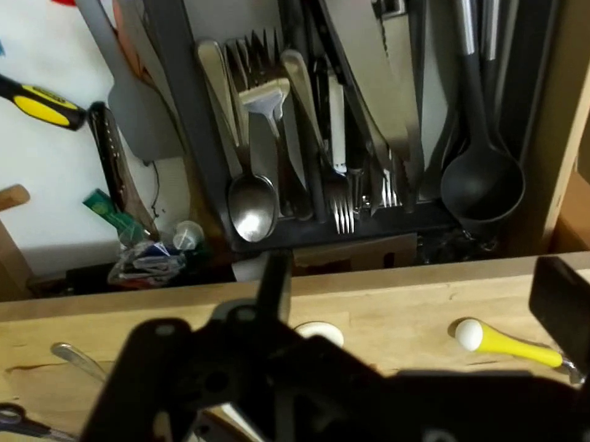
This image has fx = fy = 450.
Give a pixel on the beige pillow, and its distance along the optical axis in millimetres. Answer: I can't see the beige pillow here.
From this vantage point, how far off is the point at (x=361, y=337)? Use millimetres. Answer in a sentence. Answer: The z-distance from the camera to the point at (x=361, y=337) is 406 mm.
From the camera, how far is the tabletop located at (x=402, y=306)? Use millimetres. Answer in a sentence. Answer: The range from the camera to the tabletop located at (x=402, y=306) is 381 mm.
From this vantage point, how far off is the point at (x=82, y=73)? Use millimetres. Answer in a sentence. Answer: In camera coordinates, the point at (x=82, y=73) has a depth of 453 mm.
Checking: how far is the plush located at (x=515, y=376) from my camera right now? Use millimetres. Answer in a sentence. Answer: I don't see the plush anywhere in the frame.
Locate the drawer with one point. Answer: (x=573, y=92)
